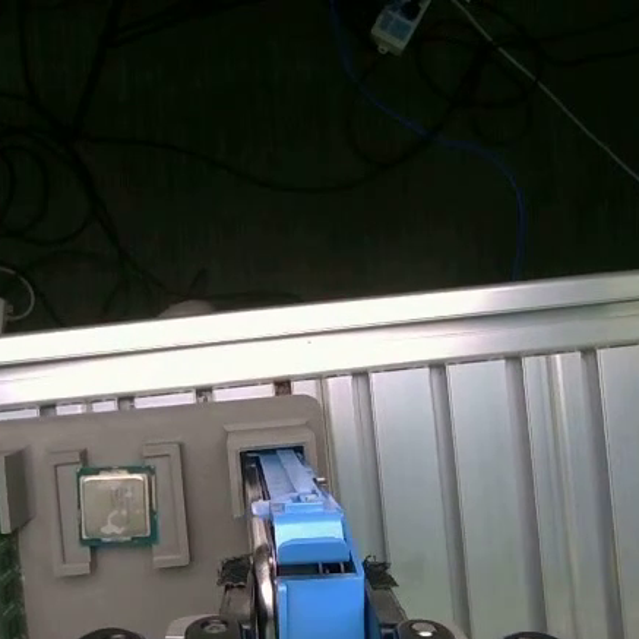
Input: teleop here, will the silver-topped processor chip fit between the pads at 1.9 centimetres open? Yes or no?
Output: No.
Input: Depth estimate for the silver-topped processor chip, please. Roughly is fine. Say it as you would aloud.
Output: Twenty-seven centimetres.
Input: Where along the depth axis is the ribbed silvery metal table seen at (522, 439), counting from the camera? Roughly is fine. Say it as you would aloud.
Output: Twenty-nine centimetres.
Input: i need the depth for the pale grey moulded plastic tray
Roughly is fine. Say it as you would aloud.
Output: Twenty-eight centimetres.
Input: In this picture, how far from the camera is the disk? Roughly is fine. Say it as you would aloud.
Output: Fourteen centimetres.
